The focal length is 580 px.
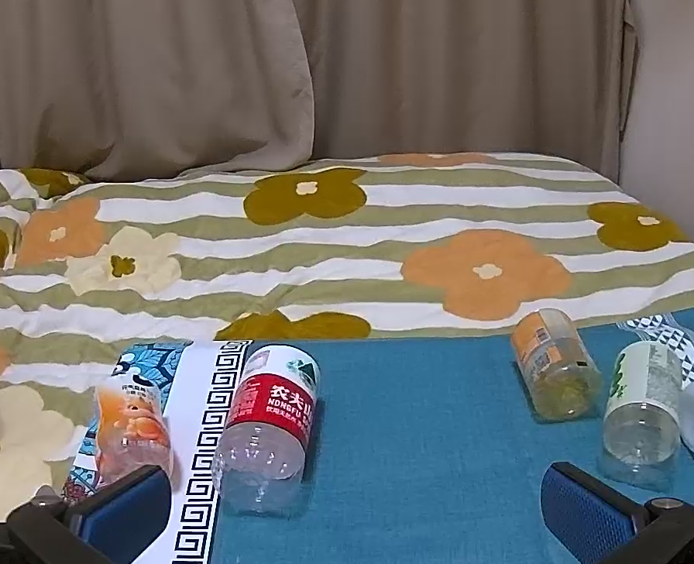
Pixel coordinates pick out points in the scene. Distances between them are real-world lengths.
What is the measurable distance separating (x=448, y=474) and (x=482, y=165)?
1.085 m

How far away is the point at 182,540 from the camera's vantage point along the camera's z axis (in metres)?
0.358

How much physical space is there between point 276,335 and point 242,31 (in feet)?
2.698

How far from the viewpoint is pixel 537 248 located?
1037mm

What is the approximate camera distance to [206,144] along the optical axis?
147.0 centimetres

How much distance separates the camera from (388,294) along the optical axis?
935mm

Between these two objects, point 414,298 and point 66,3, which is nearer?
point 414,298

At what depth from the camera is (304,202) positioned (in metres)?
1.205

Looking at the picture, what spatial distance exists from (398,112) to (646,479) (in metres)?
1.306

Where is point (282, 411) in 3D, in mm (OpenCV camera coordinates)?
(-44, 88, 386)

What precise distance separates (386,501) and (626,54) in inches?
56.34

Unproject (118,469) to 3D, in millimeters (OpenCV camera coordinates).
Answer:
(-161, 129, 368)

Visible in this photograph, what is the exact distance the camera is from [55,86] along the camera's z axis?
4.496 feet

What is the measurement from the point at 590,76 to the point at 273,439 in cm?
148.0

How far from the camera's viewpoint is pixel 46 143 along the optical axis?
1.460 meters

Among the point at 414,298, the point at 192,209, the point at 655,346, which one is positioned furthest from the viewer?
the point at 192,209

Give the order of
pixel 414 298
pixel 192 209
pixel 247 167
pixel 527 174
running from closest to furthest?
pixel 414 298 < pixel 192 209 < pixel 527 174 < pixel 247 167

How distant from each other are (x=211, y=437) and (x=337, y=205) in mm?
796

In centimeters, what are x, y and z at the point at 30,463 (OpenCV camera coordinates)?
(-41.4, 22.6, 64.4)

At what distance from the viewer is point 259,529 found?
366 mm

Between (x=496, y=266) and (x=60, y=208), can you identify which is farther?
(x=60, y=208)

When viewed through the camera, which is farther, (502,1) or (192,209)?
(502,1)

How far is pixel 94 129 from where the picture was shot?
1497 millimetres
